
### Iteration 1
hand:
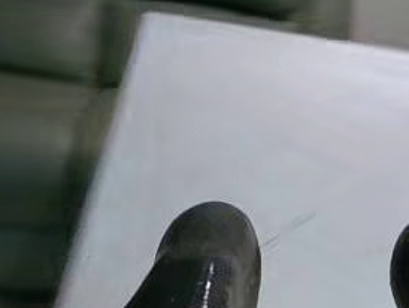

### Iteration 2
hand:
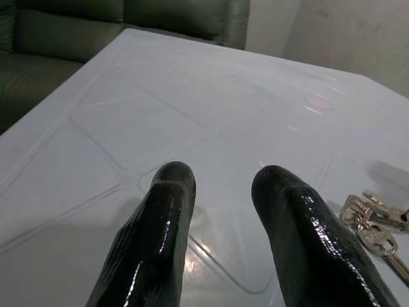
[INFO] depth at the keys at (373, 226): 191 millimeters.
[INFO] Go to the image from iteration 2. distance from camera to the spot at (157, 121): 270 millimeters.
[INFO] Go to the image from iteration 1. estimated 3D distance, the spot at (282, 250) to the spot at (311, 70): 463 millimeters.
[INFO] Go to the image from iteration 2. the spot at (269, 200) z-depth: 91 millimeters.
